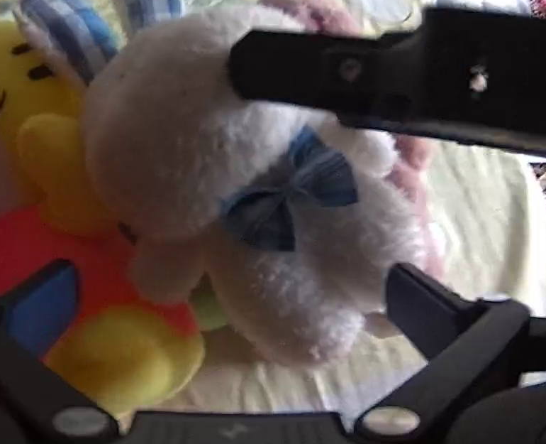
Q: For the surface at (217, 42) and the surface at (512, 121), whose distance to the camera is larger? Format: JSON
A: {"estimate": "surface at (217, 42)"}
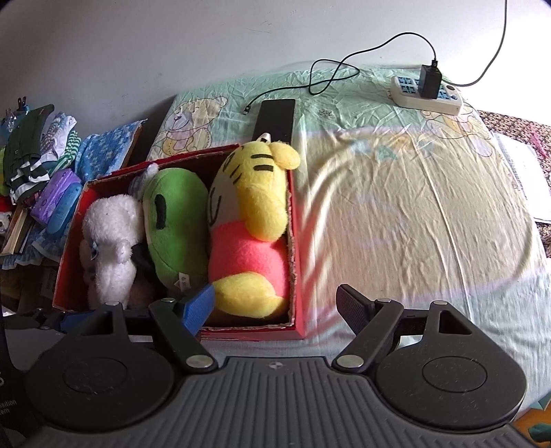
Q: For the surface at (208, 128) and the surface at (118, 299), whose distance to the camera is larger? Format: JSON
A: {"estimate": "surface at (208, 128)"}
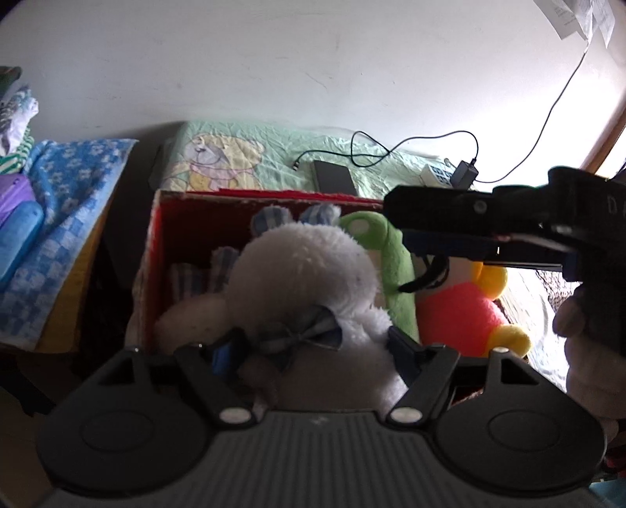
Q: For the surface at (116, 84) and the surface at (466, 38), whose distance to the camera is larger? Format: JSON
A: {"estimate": "surface at (466, 38)"}
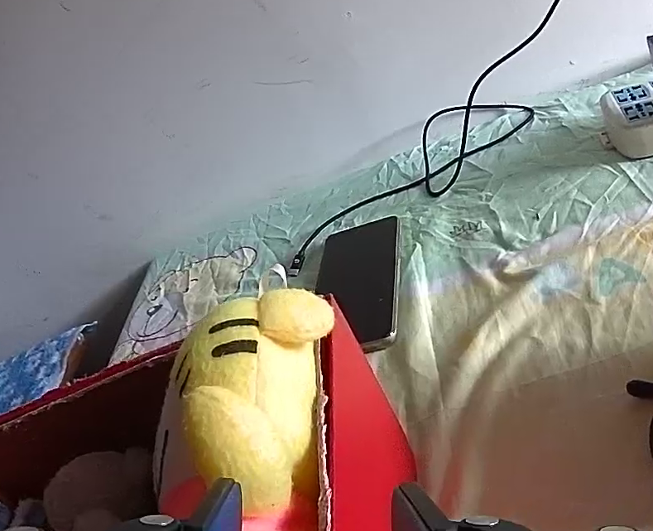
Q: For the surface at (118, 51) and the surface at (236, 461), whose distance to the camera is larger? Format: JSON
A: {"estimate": "surface at (118, 51)"}
